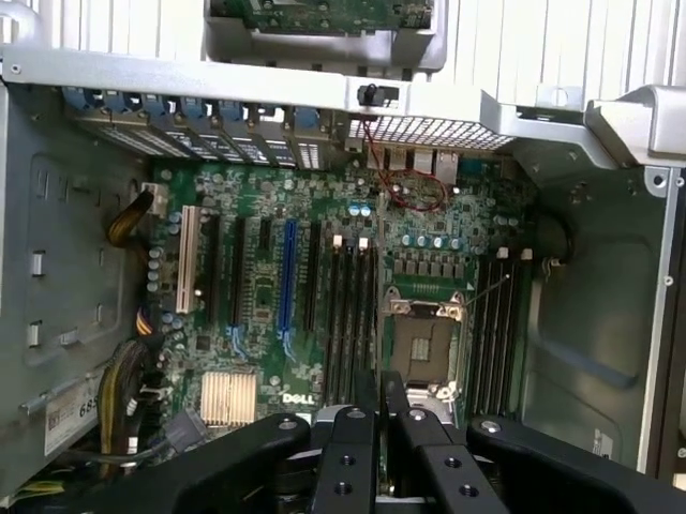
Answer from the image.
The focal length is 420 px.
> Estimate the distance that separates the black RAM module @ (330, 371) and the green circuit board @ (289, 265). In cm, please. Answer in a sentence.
It comes to 9.5 centimeters.
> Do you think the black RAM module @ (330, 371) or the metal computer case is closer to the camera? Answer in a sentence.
That would be the metal computer case.
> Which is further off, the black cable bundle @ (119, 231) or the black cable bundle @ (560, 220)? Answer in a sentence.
That's the black cable bundle @ (560, 220).
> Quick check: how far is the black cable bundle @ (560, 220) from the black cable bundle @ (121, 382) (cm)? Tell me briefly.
approx 33.4 centimeters
